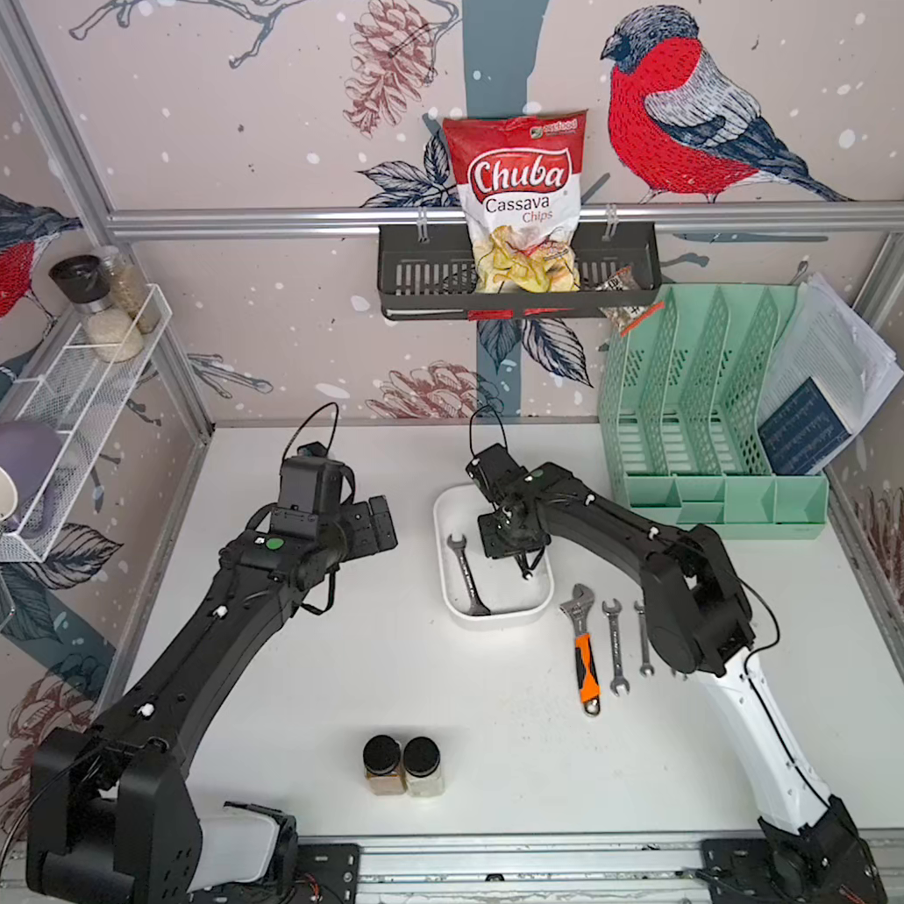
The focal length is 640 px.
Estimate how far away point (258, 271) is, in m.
1.054
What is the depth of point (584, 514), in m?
0.727
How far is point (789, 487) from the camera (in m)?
1.046
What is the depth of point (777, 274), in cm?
106.6
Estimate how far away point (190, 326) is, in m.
1.119
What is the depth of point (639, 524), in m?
0.681
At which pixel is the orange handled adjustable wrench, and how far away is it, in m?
(584, 652), 0.923 m
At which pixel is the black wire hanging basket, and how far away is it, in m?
(425, 271), 0.964 m
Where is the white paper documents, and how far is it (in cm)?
(824, 338), 100.5 cm
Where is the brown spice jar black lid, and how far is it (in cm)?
(382, 754), 75.0 cm
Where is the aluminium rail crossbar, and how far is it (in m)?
(807, 218), 0.951 m
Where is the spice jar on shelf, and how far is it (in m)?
(111, 337), 0.846 m
